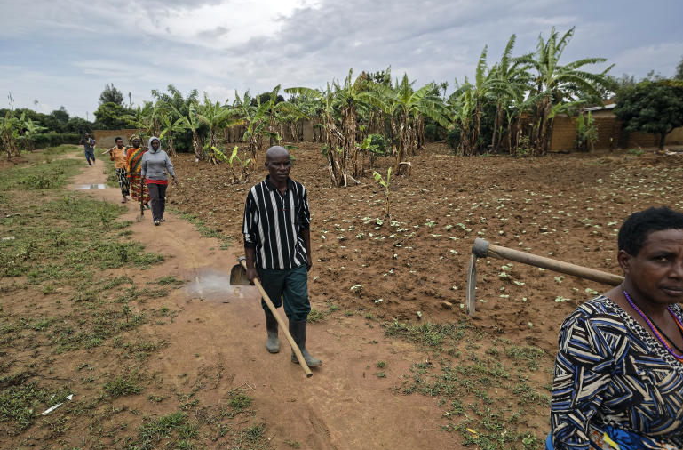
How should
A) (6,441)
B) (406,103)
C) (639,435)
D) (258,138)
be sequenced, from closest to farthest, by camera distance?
(639,435), (6,441), (406,103), (258,138)

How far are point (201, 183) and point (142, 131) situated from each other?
466 inches

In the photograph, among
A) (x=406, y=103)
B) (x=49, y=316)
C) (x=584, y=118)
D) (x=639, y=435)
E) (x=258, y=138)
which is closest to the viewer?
(x=639, y=435)

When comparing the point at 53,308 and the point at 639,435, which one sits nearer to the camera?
the point at 639,435

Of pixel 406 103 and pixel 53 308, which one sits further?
pixel 406 103

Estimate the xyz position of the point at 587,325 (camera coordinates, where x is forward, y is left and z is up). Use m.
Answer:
(1.30, -0.88, -0.35)

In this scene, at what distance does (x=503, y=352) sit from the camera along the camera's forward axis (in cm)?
362

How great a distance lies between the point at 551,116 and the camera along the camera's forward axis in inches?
578

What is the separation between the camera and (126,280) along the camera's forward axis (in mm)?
5343

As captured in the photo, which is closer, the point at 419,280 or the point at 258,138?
the point at 419,280

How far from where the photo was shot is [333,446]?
8.72 feet

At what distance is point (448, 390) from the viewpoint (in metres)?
3.13

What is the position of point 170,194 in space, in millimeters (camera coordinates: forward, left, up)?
(12246, 5776, 1043)

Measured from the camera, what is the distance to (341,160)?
441 inches

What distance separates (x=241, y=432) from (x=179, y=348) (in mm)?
1449

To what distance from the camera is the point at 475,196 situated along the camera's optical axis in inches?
336

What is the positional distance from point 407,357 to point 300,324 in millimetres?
1130

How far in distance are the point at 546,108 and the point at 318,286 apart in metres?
13.7

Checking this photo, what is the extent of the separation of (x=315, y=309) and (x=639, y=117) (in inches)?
727

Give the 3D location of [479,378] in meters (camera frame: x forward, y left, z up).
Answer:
(3.27, -1.24, -1.37)

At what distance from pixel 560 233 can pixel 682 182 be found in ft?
18.8

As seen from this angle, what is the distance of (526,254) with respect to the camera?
8.24ft

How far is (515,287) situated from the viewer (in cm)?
469
